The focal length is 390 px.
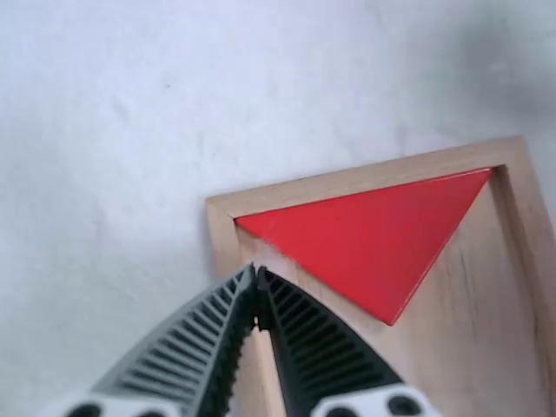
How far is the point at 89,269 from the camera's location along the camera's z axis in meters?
0.157

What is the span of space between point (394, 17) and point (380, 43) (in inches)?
0.49

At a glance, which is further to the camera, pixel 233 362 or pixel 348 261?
pixel 348 261

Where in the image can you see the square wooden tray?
(347, 178)

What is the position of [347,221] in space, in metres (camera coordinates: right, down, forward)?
(0.026, 0.005, 0.147)

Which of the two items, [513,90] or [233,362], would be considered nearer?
[233,362]

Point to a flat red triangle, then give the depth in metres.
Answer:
[373,243], 0.145 metres

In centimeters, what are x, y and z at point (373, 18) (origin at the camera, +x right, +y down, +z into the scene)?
(3.9, -7.9, 16.3)

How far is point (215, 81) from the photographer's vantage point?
164 millimetres

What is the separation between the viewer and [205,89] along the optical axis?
163 mm

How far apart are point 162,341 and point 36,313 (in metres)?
0.092

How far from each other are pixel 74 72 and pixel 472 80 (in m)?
0.164

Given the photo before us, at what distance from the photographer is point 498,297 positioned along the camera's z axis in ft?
0.479

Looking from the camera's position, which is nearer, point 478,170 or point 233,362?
point 233,362

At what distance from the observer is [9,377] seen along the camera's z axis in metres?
0.154

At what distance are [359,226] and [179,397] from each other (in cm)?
8.9

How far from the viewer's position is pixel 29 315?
0.157 m

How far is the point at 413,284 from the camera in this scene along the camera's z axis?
0.470 feet

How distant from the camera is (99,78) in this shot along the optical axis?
166mm
